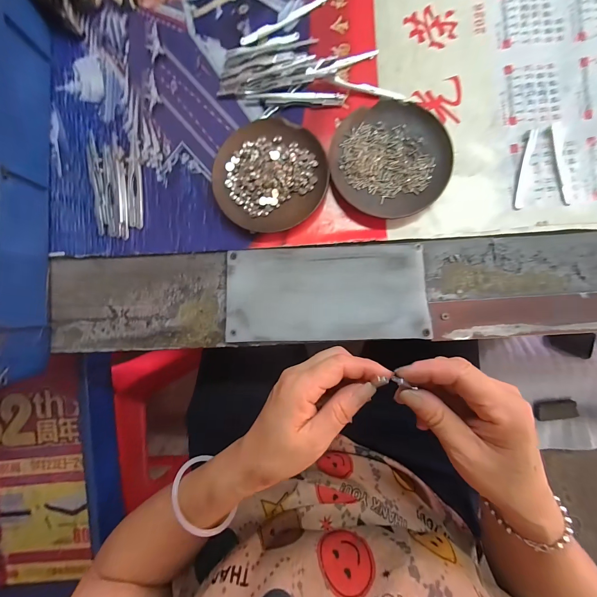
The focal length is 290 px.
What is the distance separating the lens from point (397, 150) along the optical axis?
0.954 feet

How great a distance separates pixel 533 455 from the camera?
18.4 cm

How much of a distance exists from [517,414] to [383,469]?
0.220 meters

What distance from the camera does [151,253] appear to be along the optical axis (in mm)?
311

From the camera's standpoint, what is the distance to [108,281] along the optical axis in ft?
1.033

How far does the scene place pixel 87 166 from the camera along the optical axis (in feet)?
1.050

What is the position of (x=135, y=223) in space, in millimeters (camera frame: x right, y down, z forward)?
(-177, -82, 313)

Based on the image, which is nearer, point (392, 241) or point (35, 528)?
point (392, 241)

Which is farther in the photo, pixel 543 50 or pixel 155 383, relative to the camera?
pixel 155 383

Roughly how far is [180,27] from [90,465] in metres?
0.578

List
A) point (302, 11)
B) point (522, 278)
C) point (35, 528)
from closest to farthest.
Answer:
point (522, 278), point (302, 11), point (35, 528)

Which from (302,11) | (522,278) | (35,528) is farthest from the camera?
(35,528)

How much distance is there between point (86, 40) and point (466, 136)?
43.5 cm

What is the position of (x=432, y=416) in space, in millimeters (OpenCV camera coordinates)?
(97, 85, 207)

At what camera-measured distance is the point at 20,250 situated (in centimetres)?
28.0

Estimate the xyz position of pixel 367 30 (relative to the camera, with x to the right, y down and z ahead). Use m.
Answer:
(0.074, -0.287, 0.308)

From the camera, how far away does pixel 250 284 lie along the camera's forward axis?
29.1 cm

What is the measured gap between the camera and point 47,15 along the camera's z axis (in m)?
0.311

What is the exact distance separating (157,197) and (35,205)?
0.121 m

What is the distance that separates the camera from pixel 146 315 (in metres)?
0.308

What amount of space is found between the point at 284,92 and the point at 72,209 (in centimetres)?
26.6

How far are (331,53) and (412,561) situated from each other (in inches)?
18.95
